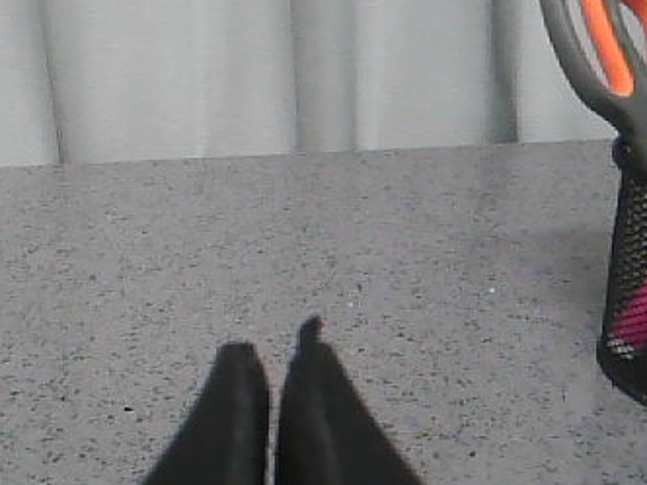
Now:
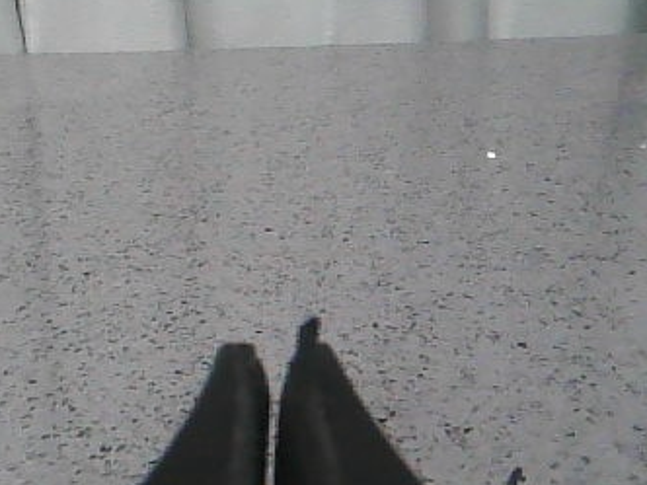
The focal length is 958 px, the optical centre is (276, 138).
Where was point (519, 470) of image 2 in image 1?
out of view
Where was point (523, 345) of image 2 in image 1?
out of view
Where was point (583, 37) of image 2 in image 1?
[445, 148]
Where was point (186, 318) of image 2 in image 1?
out of view
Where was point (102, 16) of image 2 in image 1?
out of view
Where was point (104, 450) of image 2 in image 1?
out of view
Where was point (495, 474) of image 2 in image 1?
out of view
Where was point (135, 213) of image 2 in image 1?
out of view
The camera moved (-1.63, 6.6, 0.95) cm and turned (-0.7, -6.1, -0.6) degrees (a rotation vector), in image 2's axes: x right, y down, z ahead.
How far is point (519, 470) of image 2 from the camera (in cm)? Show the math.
In image 1: out of view, so can't triangulate
Depth by eye ≈ 24.7 cm
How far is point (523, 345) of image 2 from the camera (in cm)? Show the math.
In image 1: out of view, so can't triangulate
Depth by eye ≈ 29.9 cm
